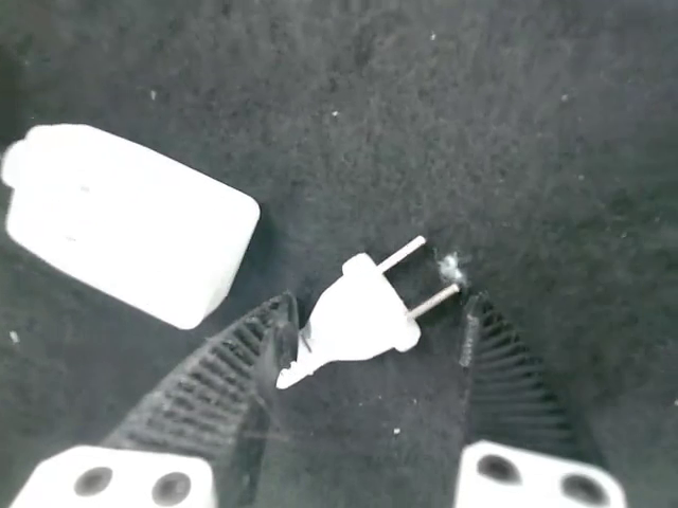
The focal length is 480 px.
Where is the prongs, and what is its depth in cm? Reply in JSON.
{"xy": [403, 255], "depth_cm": 11.6}
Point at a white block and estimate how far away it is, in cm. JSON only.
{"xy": [128, 238], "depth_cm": 10.0}
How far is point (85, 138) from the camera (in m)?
0.102
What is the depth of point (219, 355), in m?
0.102
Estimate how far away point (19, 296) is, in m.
0.130
